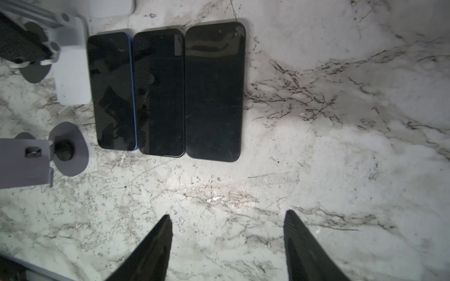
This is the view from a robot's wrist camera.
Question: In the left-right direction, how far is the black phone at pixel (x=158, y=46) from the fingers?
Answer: Approximately 2.8in to the left.

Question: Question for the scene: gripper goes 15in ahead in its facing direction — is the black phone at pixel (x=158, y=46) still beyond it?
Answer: no

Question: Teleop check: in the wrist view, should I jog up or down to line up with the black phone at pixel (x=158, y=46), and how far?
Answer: Roughly 3.6in up.

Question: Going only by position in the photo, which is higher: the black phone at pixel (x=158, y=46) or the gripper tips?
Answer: The black phone at pixel (x=158, y=46) is higher in the photo.

